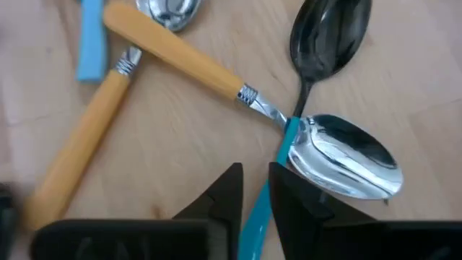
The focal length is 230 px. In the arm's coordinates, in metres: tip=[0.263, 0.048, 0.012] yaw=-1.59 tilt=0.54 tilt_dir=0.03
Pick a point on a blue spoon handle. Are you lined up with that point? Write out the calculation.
Blue spoon handle: pixel (254, 214)
Where the gripper would land: (252, 171)
Gap right in the picture ≈ 0.000 m
Gap up in the picture ≈ -0.022 m
Picture right, in the arm's axes = (cos(yaw), sin(yaw)) = (cos(-1.59), sin(-1.59)) = (-0.019, -1.000)
Picture up, in the arm's axes = (-sin(yaw), cos(yaw)) = (1.000, -0.019)
Move = gap right · picture right + gap up · picture up = 0.000 · (-0.019, -1.000) + (-0.022) · (1.000, -0.019) = (-0.022, 0.000) m
Target = tip + move = (0.263, 0.048) + (-0.022, 0.000) = (0.241, 0.048) m
Distance to move = √((-0.022)² + 0.000²) = 0.022 m
Lined up (within 0.02 m)? 0.022 ≥ 0.02, so no
